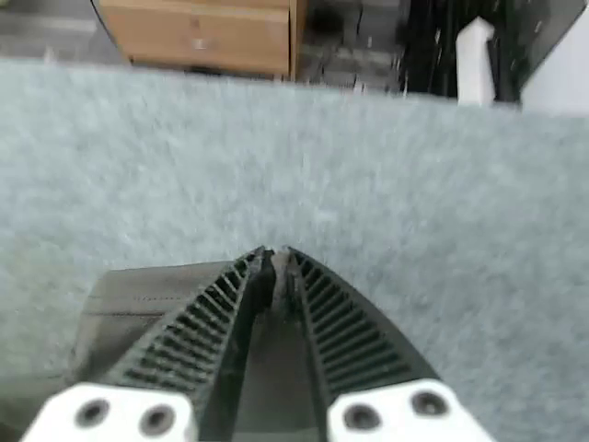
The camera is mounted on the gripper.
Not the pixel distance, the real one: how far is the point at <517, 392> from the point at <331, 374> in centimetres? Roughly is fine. 23 cm.
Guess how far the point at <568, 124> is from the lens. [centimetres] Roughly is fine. 33 cm.
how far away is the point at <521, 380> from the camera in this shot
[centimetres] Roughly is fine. 26 cm.
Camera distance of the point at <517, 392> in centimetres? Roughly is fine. 26 cm.
